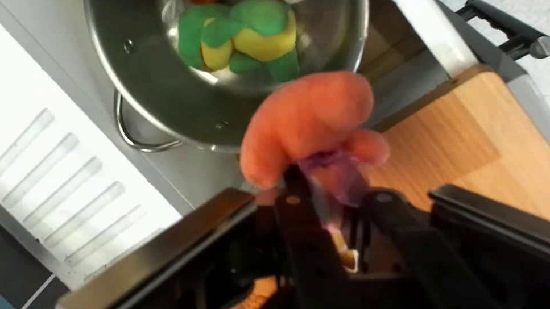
For this image, is the camera closer to the spot at pixel (344,42) or not, when compared with the spot at pixel (356,301)? (Y/N) -> N
What's the straight distance from the spot at pixel (107,5) over to the spot at pixel (344,42)? Measure in mm. Just the number. -> 115
how far away is the spot at pixel (151,284) from the camera in this shot
Measure in mm. Just the number. -> 88
The spot at pixel (107,5) and the spot at pixel (434,279): which one is nearer to the camera? -> spot at pixel (434,279)
